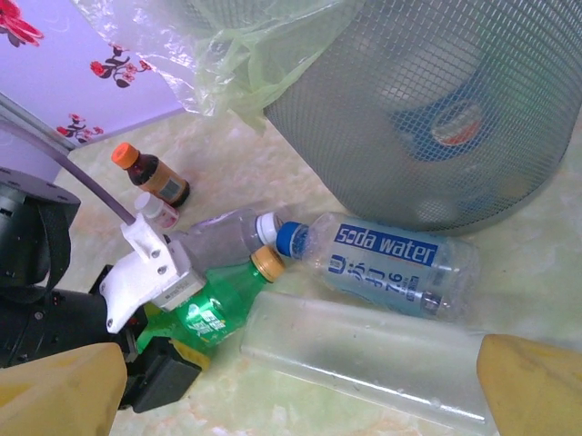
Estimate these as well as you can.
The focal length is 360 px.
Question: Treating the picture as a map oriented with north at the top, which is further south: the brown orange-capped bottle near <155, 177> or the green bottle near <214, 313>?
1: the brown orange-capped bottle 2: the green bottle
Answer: 2

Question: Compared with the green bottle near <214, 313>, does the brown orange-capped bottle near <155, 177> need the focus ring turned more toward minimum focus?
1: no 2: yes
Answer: 1

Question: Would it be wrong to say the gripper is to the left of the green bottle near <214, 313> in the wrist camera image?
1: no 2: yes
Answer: 2

